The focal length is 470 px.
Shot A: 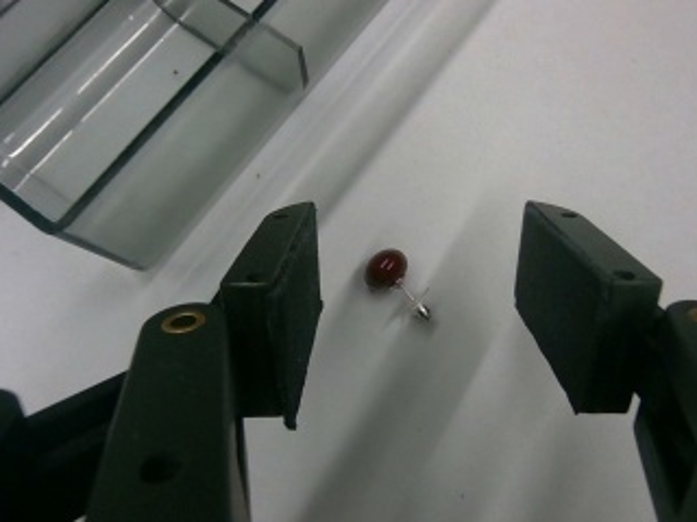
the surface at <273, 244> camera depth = 8.0 cm
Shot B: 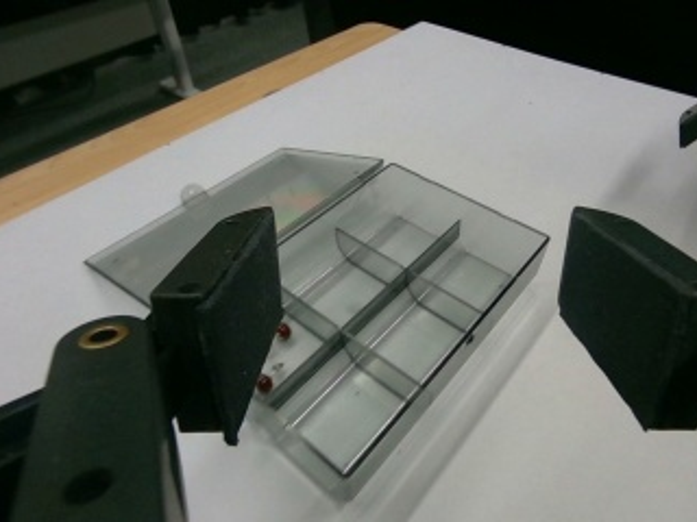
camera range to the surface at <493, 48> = 58.3 cm
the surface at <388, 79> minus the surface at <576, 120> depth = 8.1 cm
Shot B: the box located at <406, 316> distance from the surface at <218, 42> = 249.2 cm
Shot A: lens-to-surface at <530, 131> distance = 13.1 cm
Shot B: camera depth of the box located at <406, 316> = 29.4 cm
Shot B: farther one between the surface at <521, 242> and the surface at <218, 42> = The surface at <218, 42>
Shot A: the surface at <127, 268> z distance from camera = 12.7 cm
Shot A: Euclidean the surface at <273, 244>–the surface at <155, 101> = 8.1 cm
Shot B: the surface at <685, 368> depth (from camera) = 7.1 cm
